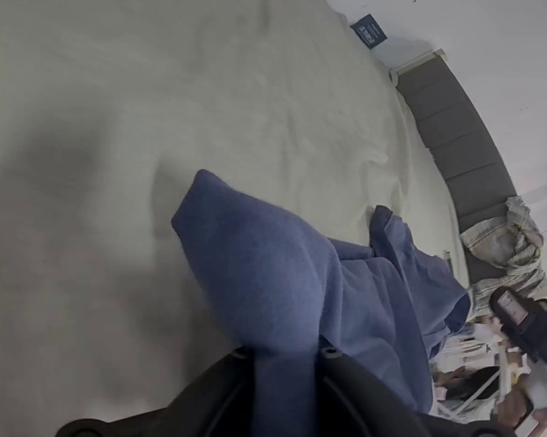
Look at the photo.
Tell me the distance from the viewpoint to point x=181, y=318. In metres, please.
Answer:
The camera is 0.11 metres from point x=181, y=318.
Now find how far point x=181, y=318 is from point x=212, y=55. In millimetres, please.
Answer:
Best guess: 175 millimetres.
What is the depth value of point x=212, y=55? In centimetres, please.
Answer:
That's 17 centimetres.
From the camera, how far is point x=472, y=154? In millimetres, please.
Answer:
Roughly 807 millimetres from the viewpoint.
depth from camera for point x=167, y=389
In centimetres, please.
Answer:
Point x=167, y=389 sits about 9 centimetres away.
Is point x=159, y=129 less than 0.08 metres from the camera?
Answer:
No
